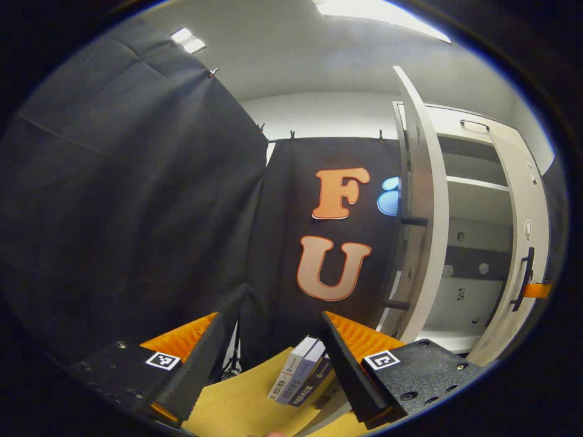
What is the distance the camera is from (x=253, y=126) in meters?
0.966

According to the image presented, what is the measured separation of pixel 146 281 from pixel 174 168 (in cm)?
39.0

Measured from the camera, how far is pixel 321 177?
3.404 feet

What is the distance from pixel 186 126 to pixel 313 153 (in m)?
0.765

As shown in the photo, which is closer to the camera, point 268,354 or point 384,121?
point 268,354

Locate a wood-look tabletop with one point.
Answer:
[242,400]

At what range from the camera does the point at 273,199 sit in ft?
3.352

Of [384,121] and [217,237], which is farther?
[384,121]

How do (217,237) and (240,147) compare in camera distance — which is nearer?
(217,237)

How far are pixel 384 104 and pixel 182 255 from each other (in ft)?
7.171

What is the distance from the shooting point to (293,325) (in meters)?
0.876

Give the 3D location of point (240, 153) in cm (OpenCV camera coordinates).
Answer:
(-23.7, -35.4, 86.0)

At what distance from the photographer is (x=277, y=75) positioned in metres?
1.815

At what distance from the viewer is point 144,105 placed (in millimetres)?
331

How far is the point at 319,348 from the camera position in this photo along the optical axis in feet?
1.520

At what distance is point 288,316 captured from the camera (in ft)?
2.926

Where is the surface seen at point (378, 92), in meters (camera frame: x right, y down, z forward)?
(1.009, -1.580, 1.564)

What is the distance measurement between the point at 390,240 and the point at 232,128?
3.105 ft
